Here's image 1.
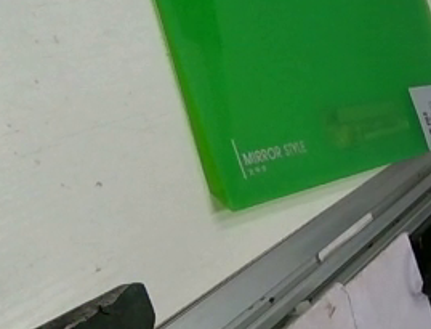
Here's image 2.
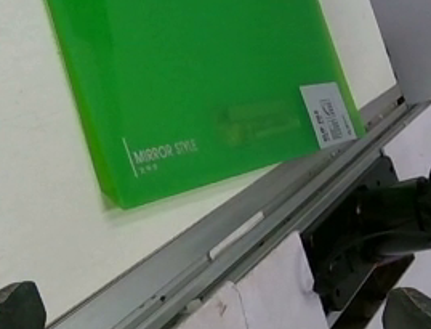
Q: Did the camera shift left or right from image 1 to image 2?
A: Right
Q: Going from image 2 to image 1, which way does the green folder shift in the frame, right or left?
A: Right
